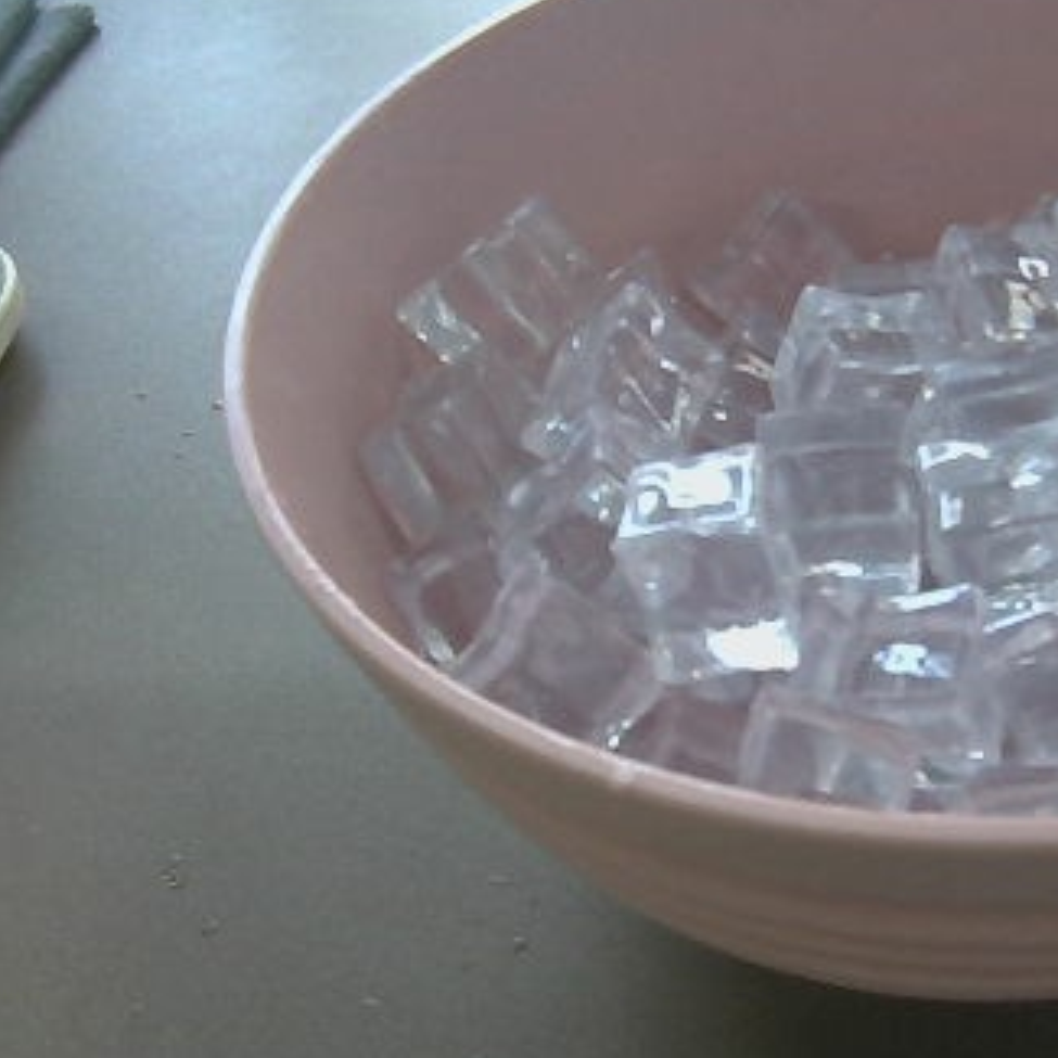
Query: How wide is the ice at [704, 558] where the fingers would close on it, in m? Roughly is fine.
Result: 0.02 meters
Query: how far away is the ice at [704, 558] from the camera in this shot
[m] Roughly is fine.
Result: 0.21 meters
